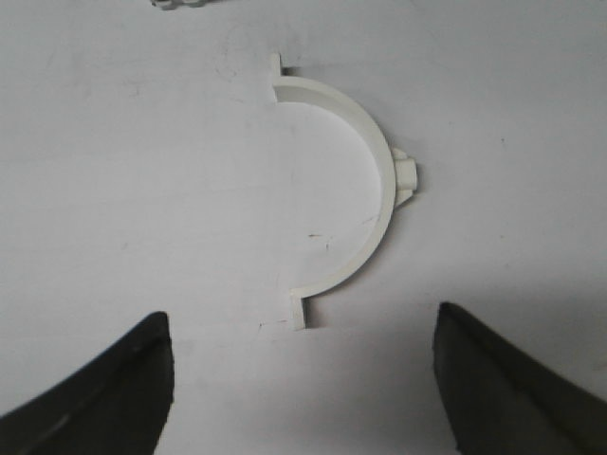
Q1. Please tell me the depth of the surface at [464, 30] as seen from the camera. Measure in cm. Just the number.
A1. 27.8

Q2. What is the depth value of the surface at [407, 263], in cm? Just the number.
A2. 25.6

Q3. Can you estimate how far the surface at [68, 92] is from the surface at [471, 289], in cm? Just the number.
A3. 26.5

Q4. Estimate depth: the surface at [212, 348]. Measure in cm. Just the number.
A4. 25.6

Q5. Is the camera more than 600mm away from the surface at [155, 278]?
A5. no

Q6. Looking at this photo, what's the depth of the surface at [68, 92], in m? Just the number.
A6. 0.291

